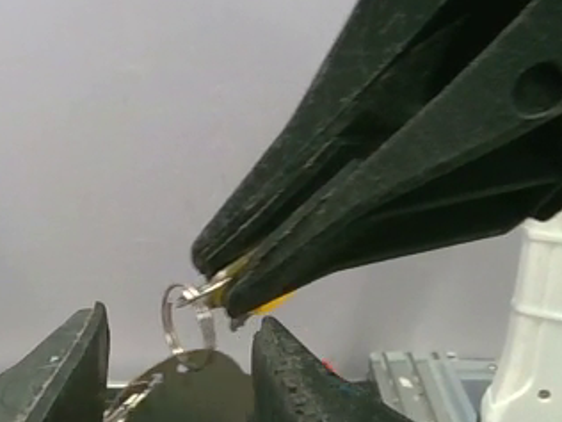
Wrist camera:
depth diff the spot at pixel (290, 77) - the spot at pixel (532, 227)	195 millimeters
the spot at pixel (290, 77) ↔ the spot at pixel (413, 152) distance	532 millimeters
nearest pick (the spot at pixel (536, 364), the spot at pixel (2, 218))	the spot at pixel (536, 364)
the spot at pixel (413, 152) vs the spot at pixel (16, 41) nearer	the spot at pixel (413, 152)
point-to-point distance the spot at pixel (411, 143)–the spot at pixel (2, 218)	643 millimeters
the spot at pixel (411, 143) depth	138 millimeters
